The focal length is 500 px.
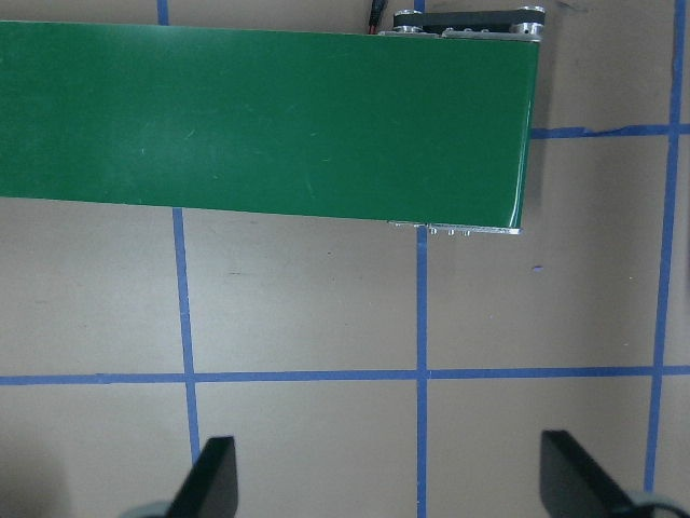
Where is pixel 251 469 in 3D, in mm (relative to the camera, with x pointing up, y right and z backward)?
(-237, -110, -550)

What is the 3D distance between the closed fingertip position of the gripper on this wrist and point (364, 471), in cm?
42.3

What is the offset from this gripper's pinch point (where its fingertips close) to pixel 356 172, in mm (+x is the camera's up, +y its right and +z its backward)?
(131, -7, -264)

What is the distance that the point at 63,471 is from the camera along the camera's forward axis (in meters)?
0.559

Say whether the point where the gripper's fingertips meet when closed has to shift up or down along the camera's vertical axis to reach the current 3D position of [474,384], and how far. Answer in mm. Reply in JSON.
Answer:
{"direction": "down", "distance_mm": 76}

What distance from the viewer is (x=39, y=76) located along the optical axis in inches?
16.78

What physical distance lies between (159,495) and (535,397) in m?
0.429

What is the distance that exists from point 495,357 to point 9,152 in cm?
49.8

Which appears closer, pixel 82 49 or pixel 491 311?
pixel 82 49

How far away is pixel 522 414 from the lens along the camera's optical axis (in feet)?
1.732

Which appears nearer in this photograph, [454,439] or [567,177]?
[567,177]

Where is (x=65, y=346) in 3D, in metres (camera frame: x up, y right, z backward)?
(-0.098, -0.308, -0.534)

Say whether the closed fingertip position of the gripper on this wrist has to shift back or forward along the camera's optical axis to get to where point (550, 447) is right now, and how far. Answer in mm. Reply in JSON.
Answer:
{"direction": "back", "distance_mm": 22}

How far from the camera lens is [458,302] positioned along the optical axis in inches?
20.13

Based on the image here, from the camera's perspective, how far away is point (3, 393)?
1.791ft

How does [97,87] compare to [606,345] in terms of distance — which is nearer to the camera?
[97,87]

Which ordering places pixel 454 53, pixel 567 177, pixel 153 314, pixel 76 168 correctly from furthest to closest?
pixel 153 314 > pixel 567 177 > pixel 76 168 > pixel 454 53

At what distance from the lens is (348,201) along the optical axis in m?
0.427

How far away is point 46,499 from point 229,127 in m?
0.479

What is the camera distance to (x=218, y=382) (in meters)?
0.535

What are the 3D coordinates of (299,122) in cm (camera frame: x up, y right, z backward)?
(11.2, -4.4, -42.0)

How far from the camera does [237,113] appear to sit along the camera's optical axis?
421 mm

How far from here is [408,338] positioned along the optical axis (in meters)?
0.519

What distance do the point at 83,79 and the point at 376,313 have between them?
1.128ft

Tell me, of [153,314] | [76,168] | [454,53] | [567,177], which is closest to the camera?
[454,53]

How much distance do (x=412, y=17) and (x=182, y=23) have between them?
220 millimetres

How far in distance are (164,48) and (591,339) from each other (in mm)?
490
